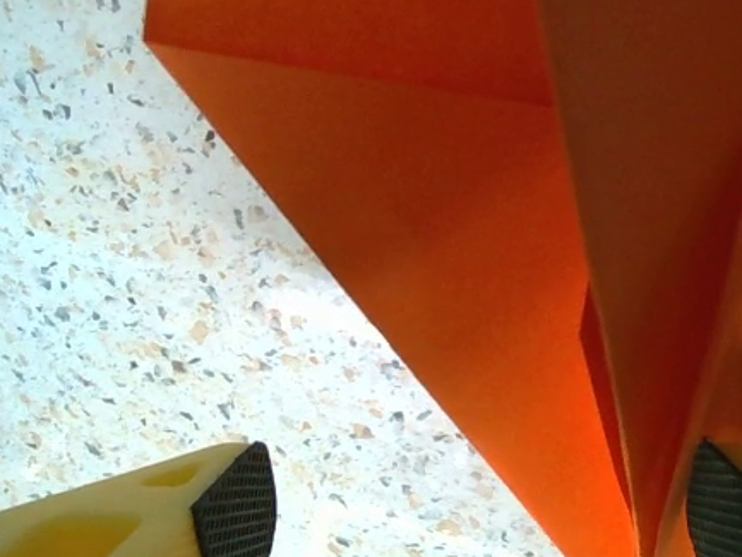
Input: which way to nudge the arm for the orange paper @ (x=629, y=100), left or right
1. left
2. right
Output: 2. right
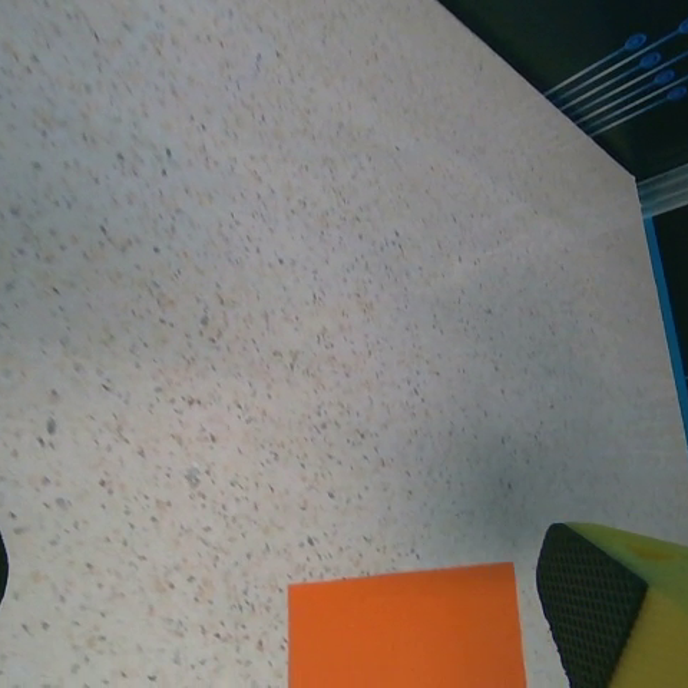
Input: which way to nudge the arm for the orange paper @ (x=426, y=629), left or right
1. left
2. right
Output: 2. right
